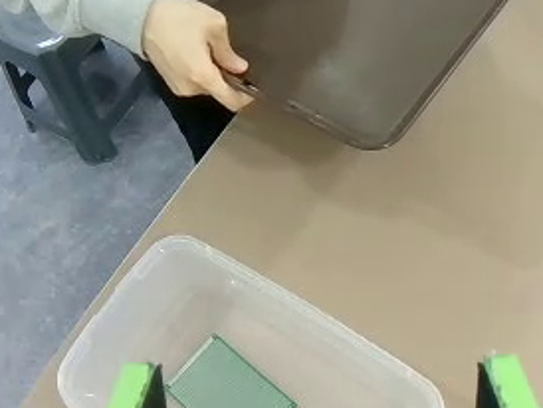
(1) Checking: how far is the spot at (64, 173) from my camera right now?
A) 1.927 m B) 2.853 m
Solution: A
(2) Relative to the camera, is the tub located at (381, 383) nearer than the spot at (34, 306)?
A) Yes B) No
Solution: A
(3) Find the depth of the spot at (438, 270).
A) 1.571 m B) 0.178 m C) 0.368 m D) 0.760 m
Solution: D
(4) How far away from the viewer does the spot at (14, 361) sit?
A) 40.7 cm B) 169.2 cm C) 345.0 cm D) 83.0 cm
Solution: B
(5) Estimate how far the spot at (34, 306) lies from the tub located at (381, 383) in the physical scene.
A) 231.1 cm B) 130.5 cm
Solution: B
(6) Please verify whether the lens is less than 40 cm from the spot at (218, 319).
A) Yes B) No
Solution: B
